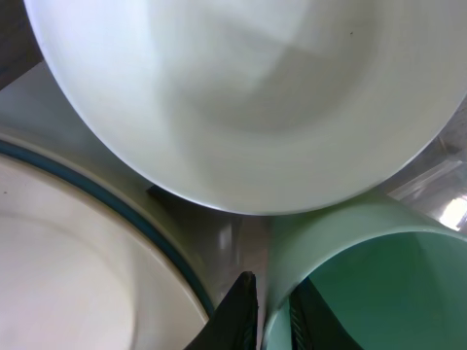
### How far sideways, vertically and forward or back is the white bowl located at <257, 88> from the tool tip?
(A) left 0.7 cm; up 4.7 cm; forward 6.1 cm (B) left 0.7 cm; down 4.7 cm; forward 6.1 cm
(A) left 0.7 cm; up 4.7 cm; forward 6.1 cm

### How far forward along the tool axis does the blue-rimmed plate located at <43, 254> sit relative to the gripper's fingertips?
(A) 1.1 cm (B) 0.6 cm (C) 3.9 cm (D) 2.1 cm
(C) 3.9 cm

### lateral offset of the blue-rimmed plate located at <43, 254> from the gripper fingers?
(A) left 10.4 cm (B) right 10.4 cm
(A) left 10.4 cm

